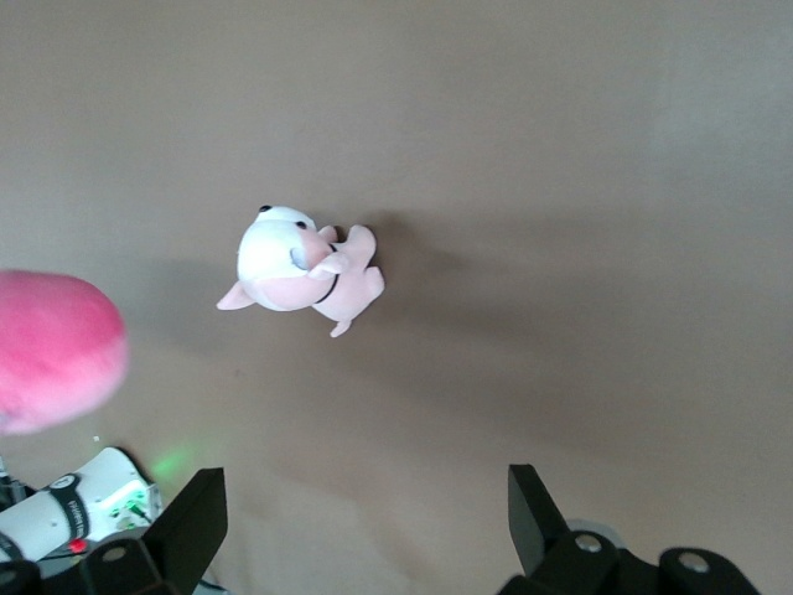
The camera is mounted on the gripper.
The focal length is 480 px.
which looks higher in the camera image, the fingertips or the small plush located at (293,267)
The small plush located at (293,267) is higher in the camera image.

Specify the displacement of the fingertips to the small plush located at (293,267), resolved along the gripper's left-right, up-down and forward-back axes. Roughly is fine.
The gripper-frame move from the fingertips to the small plush located at (293,267) is 9 cm to the left, 5 cm up and 33 cm forward.

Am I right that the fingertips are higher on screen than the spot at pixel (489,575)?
Yes.

